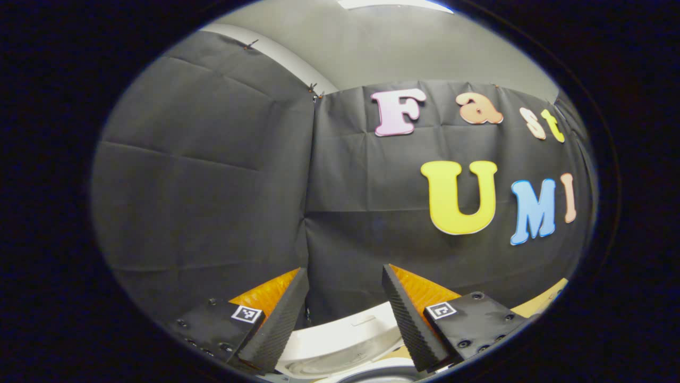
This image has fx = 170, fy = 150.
- delta depth the spot at (303, 214) vs the spot at (408, 217)? Round it. Don't use digits.
- Nineteen centimetres
- Does the camera see the spot at (215, 105) from a shorter distance than the spot at (296, 222)? Write 1 for yes and 0 for no.
- 1
- The spot at (379, 289) — depth? Round it. Don't use digits.
- Sixty centimetres
- Farther one, the spot at (306, 146) or the spot at (264, 125)?
- The spot at (306, 146)
- Estimate, in the real 3D scene, the distance from the spot at (306, 146) to the spot at (408, 217). Round it. Don't use digits.
- Sixty-six centimetres
